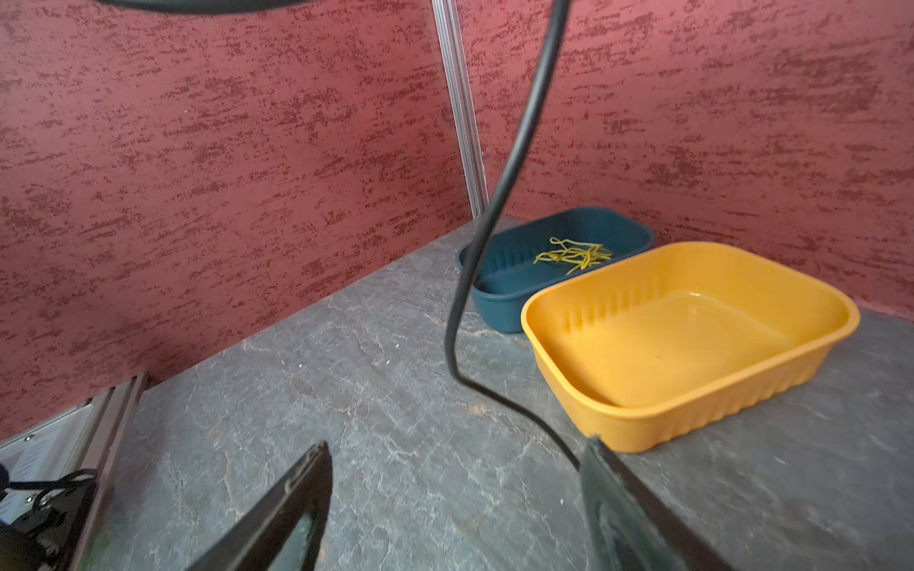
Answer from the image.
<question>Which horizontal direction in the frame leads the yellow tray at [671, 338] to the dark blue bin at [512, 278]?</question>
<answer>left</answer>
<question>If the dark blue bin at [512, 278] stays put, does the yellow tray at [671, 338] need a nudge closer to the camera or farther from the camera to meet it?</question>
<answer>farther</answer>
